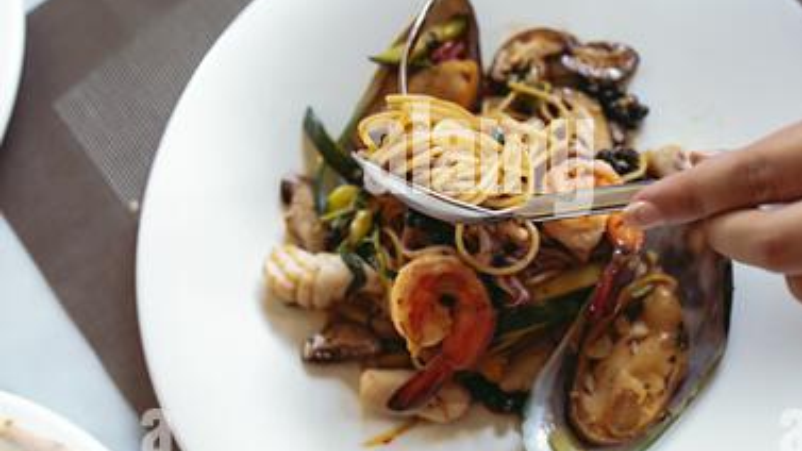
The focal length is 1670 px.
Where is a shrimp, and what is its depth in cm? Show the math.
Pixel: (439, 324)
Edge pixels: (426, 403), (449, 256)
Apparent size = sqrt((449 - 426)^2 + (403 - 256)^2) = 149 px
Actual size: about 4.9 cm
Distance from the camera = focal length * actual size / apparent size = 1670 * 4.9 / 149 = 54.9 cm
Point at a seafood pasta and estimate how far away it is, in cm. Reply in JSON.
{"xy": [505, 271], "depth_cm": 55.7}
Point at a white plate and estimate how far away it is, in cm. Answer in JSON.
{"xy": [324, 64], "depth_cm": 58.5}
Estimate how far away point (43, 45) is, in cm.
62.6
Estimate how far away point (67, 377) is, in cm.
58.1
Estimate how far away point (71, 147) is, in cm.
61.1
